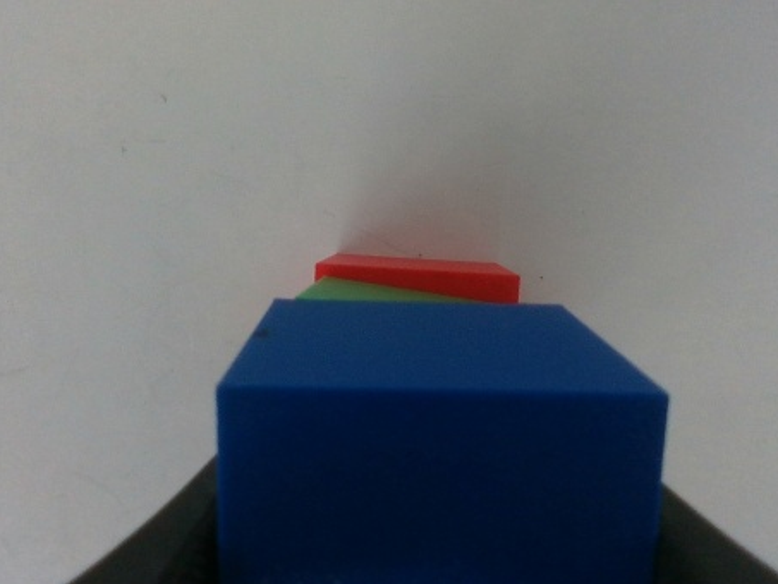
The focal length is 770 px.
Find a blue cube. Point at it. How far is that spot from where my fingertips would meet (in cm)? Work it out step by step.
Where the fingertips would meet: at (414, 520), depth ≈ 11.9 cm
Blue cube: at (440, 449), depth ≈ 8.6 cm
Forward = object depth - fingertip depth = 8.6 - 11.9 = -3.3 cm
Right of the fingertips ≈ 0.1 cm
Down from the fingertips ≈ -1.7 cm
Distance = √(forward² + right² + down²) = √((-3.3)² + 0.1² + (-1.7)²) = 3.7 cm
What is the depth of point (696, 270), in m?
0.23
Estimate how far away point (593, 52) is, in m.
0.22
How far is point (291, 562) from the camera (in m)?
0.09
